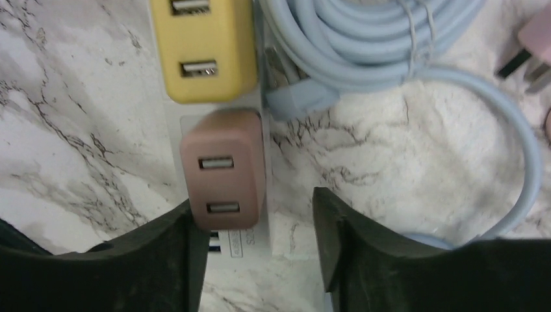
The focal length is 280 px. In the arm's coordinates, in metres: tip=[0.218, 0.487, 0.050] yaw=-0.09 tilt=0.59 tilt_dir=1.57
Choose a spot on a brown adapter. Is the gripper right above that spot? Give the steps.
Brown adapter: at (223, 170)
Going straight down, the gripper lands at: (264, 192)
Offset right in the image ~ -0.010 m
Offset up in the image ~ 0.027 m
Image right, in the arm's axes = (cos(yaw), sin(yaw)) = (cos(-0.09), sin(-0.09)) = (0.996, -0.090)
Image up, in the arm's axes = (-sin(yaw), cos(yaw)) = (0.090, 0.996)
Move = offset right * image right + offset up * image up = -0.010 * (0.996, -0.090) + 0.027 * (0.090, 0.996) = (-0.008, 0.028) m
Goal = tip + move = (0.218, 0.487) + (-0.008, 0.028) = (0.210, 0.515) m
Length of the move = sqrt((-0.008)**2 + 0.028**2) = 0.029 m
Lined up (within 0.02 m)? 0.029 >= 0.02, so no
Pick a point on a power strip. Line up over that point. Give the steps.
Power strip: at (242, 240)
Going straight down, the gripper lands at: (264, 192)
Offset right in the image ~ -0.013 m
Offset up in the image ~ -0.031 m
Image right, in the arm's axes = (cos(yaw), sin(yaw)) = (cos(-0.09), sin(-0.09)) = (0.996, -0.090)
Image up, in the arm's axes = (-sin(yaw), cos(yaw)) = (0.090, 0.996)
Move = offset right * image right + offset up * image up = -0.013 * (0.996, -0.090) + (-0.031) * (0.090, 0.996) = (-0.016, -0.030) m
Goal = tip + move = (0.218, 0.487) + (-0.016, -0.030) = (0.202, 0.457) m
Length of the move = sqrt((-0.016)**2 + (-0.030)**2) = 0.034 m
Lined up already (within 0.02 m)? 0.034 >= 0.02, so no
